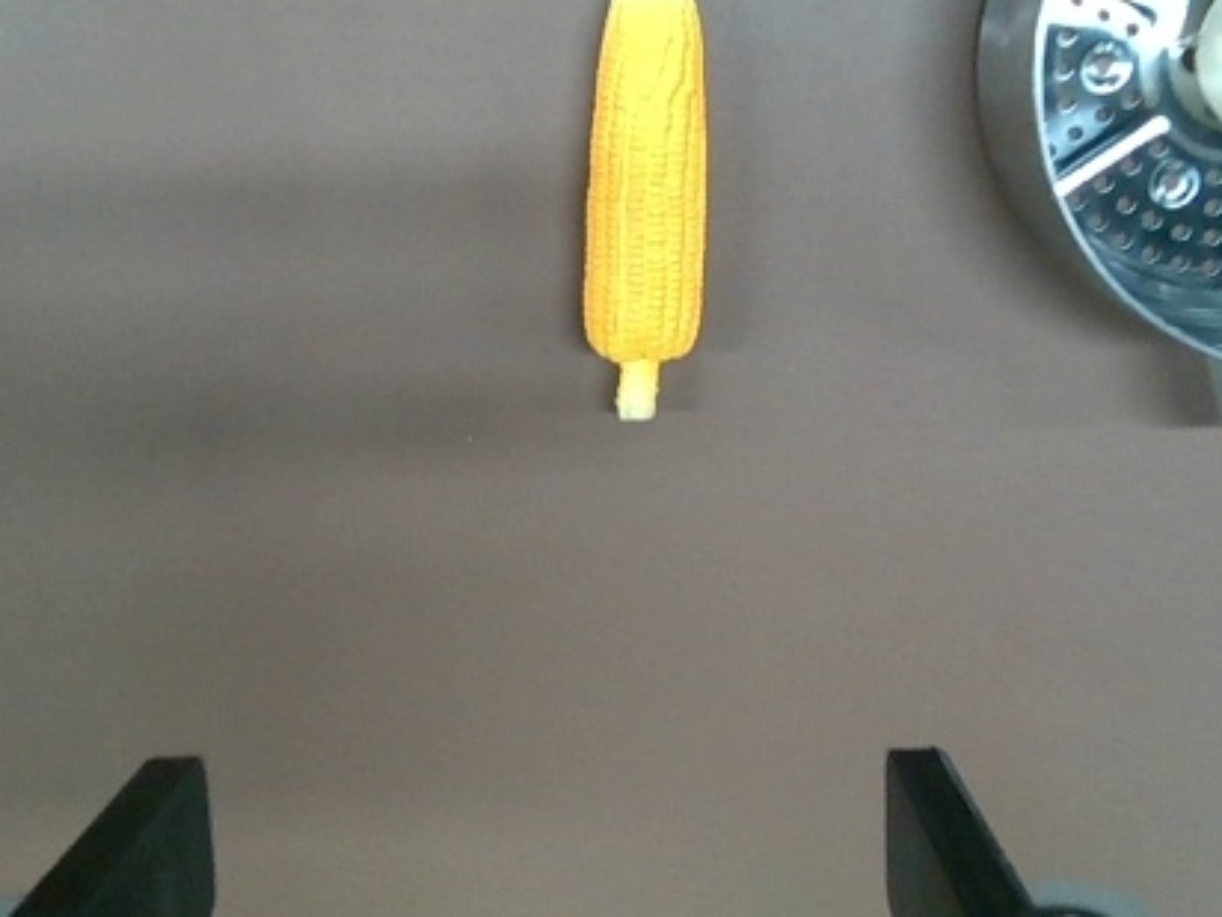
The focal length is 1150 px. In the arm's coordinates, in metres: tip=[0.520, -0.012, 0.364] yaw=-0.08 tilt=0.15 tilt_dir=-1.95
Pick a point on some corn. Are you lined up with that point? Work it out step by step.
Corn: pixel (642, 286)
Going straight down, the gripper lands at: (626, 295)
Error right in the image ≈ 0.007 m
Error up in the image ≈ 0.005 m
Image right, in the arm's axes = (cos(yaw), sin(yaw)) = (cos(-0.08), sin(-0.08)) = (0.997, -0.080)
Image up, in the arm's axes = (-sin(yaw), cos(yaw)) = (0.080, 0.997)
Move = error right × image right + error up × image up = 0.007 × (0.997, -0.080) + 0.005 × (0.080, 0.997) = (0.007, 0.004) m
New position = tip + move = (0.520, -0.012) + (0.007, 0.004) = (0.527, -0.008) m
Distance to move = √(0.007² + 0.004²) = 0.008 m
Lined up (within 0.02 m)? 0.008 < 0.02, so yes
